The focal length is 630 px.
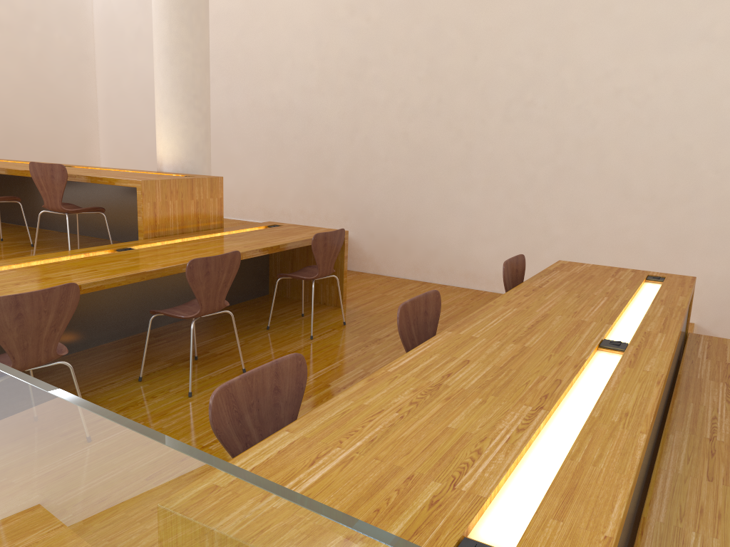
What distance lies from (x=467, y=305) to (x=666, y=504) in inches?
132

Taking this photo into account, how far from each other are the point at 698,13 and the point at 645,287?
2463 mm

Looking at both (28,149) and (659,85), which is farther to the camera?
(28,149)

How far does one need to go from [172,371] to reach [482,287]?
10.1 ft

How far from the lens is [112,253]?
3.58 meters

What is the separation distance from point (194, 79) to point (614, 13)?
10.6 ft

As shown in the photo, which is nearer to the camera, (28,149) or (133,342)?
(133,342)

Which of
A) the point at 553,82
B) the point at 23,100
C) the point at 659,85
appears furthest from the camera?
the point at 23,100

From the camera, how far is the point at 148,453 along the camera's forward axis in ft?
3.61

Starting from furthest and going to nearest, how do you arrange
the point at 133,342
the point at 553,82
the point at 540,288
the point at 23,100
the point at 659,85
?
the point at 23,100 > the point at 553,82 > the point at 659,85 > the point at 133,342 > the point at 540,288

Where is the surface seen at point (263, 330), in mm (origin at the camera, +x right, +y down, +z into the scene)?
(-686, 388, 4272)

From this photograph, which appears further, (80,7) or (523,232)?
(80,7)

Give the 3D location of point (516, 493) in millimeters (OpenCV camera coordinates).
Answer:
(313, 456, 1308)

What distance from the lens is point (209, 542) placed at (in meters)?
1.04

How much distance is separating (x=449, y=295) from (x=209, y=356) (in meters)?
2.39

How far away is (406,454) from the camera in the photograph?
1409 mm

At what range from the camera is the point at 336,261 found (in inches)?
192

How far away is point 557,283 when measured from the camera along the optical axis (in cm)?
325

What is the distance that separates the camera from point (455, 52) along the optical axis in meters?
5.47

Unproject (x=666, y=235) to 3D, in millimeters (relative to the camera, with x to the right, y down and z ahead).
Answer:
(2322, -294, 4873)

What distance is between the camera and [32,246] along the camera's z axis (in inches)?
195

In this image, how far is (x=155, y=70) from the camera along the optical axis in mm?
4901

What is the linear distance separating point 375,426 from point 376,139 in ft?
15.5
